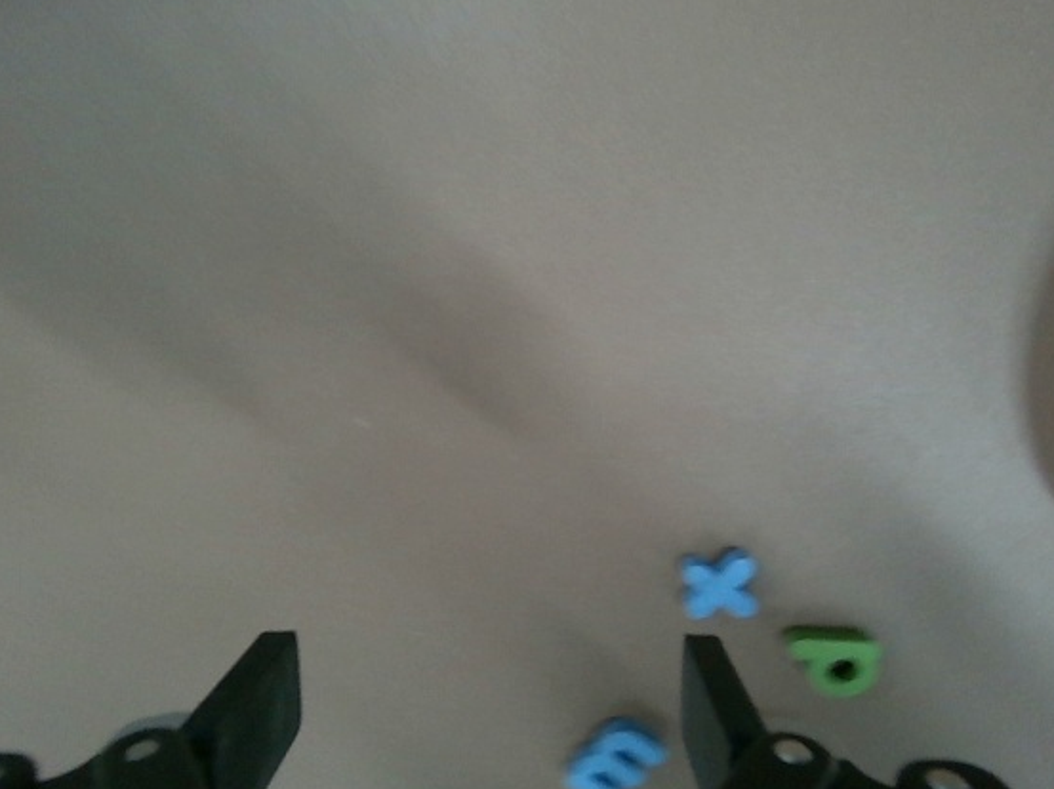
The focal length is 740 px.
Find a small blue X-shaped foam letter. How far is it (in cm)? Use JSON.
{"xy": [717, 582], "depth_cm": 26.8}
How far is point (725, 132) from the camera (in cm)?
23.1
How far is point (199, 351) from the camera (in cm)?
25.8
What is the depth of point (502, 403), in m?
0.26
